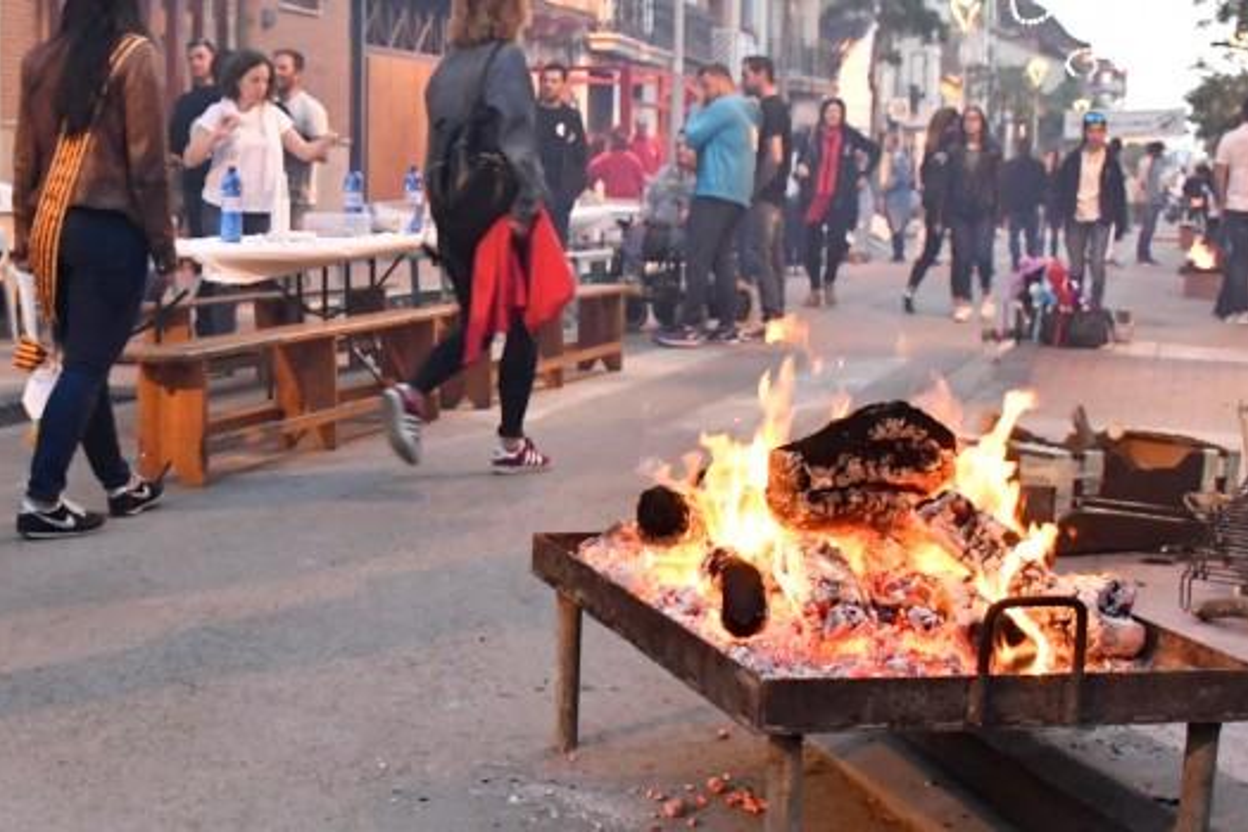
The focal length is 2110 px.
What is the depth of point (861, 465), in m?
4.469
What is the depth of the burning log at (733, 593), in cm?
394.9
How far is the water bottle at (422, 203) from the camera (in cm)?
1218.0
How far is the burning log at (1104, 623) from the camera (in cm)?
404.7
